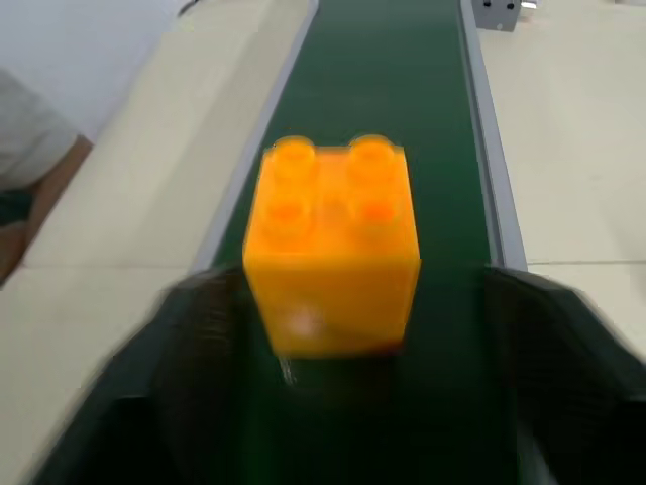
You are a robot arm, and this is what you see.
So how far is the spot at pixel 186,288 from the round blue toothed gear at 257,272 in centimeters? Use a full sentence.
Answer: I can't find the round blue toothed gear in this picture.
Could you estimate how far the spot at pixel 373,158 is from the camera in centimeters? Use a full sentence.
Answer: Along the camera's viewing axis, the spot at pixel 373,158 is 8.1 centimetres out.
Camera distance of the spot at pixel 245,193 in centimeters? Use a full sentence.
Answer: The spot at pixel 245,193 appears at a camera distance of 12.3 centimetres.
Give the pixel coordinates of the block.
Answer: 335,248
